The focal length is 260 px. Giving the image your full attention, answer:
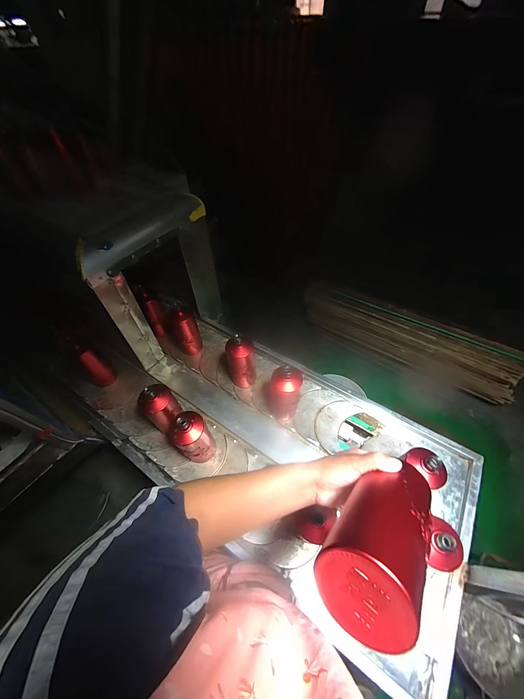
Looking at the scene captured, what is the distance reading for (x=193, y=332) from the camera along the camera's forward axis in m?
0.880

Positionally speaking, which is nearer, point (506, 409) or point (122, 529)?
point (122, 529)

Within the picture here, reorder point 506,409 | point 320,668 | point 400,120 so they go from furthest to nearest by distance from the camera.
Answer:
point 506,409 → point 400,120 → point 320,668

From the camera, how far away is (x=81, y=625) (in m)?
0.139

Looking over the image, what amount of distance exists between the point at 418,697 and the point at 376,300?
4.572ft

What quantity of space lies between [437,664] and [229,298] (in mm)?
1648

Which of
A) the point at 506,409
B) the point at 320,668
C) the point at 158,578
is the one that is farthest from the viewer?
the point at 506,409

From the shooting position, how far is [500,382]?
127.5 centimetres

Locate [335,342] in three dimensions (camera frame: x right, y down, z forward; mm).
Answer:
(460, -46, 1633)

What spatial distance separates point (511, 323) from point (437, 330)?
27.4cm

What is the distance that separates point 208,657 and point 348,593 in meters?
0.117

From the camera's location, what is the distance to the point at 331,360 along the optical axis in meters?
1.667

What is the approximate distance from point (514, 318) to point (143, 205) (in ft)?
5.022

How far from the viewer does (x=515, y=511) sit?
119.8 cm

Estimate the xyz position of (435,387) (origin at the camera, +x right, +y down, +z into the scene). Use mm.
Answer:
(980, 217, 1465)

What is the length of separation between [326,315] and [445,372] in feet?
2.325

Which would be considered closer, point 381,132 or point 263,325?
point 381,132

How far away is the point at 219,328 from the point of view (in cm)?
105.1

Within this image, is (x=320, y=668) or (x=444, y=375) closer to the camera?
(x=320, y=668)

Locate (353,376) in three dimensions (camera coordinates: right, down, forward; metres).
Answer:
(0.581, 0.174, 1.648)

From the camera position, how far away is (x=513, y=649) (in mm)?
857

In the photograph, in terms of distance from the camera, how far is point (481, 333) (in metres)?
1.227

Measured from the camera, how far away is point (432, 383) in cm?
146.7
